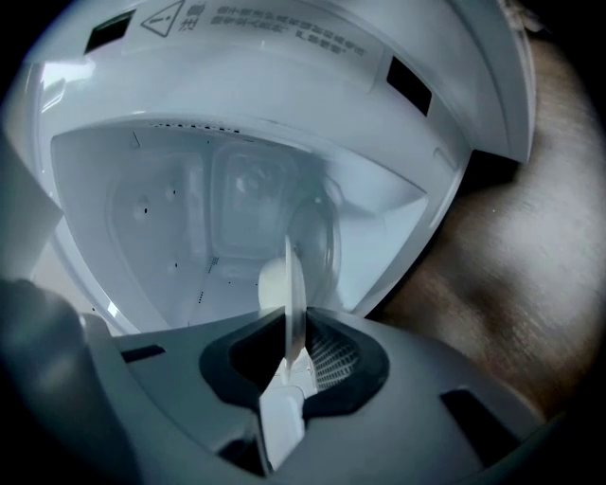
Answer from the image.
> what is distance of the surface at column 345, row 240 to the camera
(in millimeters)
Its depth is about 125 mm.
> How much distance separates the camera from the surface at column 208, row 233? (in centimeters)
Approximately 29.8 cm.
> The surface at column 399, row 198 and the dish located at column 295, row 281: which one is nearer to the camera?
The nearer one is the surface at column 399, row 198.
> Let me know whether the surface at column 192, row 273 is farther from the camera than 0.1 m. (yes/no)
yes
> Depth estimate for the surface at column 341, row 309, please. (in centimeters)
Approximately 11.5 cm.
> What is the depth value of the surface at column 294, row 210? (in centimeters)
27.3 cm from the camera.
